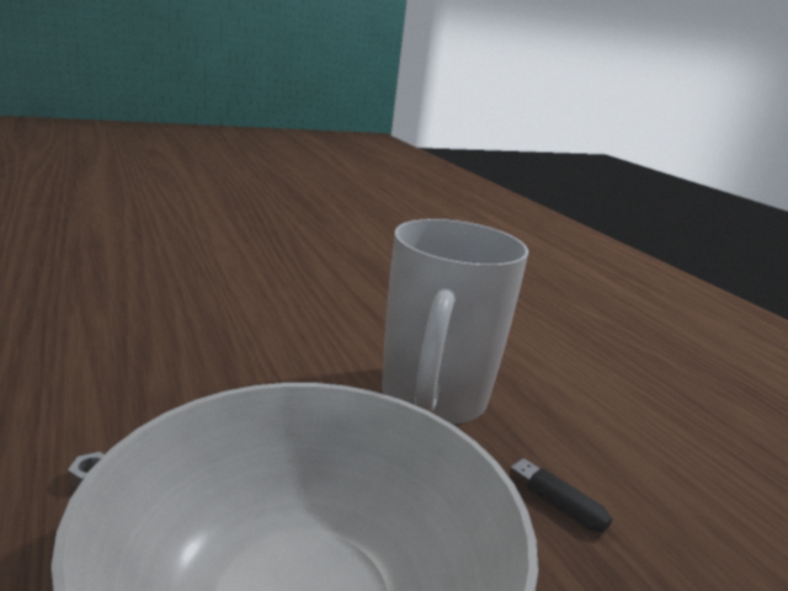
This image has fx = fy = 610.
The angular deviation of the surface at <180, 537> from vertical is 48 deg.
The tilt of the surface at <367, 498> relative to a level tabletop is 41 deg.
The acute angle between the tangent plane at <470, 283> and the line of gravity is 0 deg.
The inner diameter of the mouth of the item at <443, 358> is 7.4 cm.
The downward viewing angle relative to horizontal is 24 deg.
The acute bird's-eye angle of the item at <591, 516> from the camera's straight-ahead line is 47 deg.
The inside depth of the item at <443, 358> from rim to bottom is 9.9 cm.
